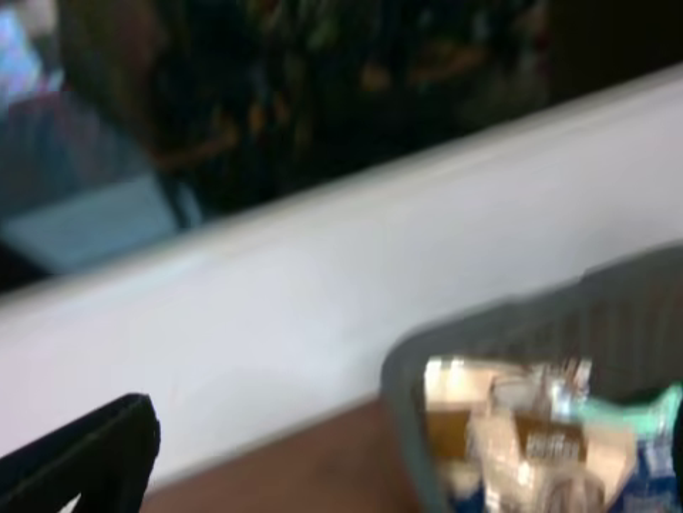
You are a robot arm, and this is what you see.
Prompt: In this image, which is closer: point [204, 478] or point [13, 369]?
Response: point [13, 369]

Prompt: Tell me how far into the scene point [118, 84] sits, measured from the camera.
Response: ~0.581 m

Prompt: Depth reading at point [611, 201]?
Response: ~0.747 m

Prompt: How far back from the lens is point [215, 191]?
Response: ~0.669 m

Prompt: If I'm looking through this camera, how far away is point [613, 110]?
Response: ~0.669 m

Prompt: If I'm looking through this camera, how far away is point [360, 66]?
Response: ~0.642 m

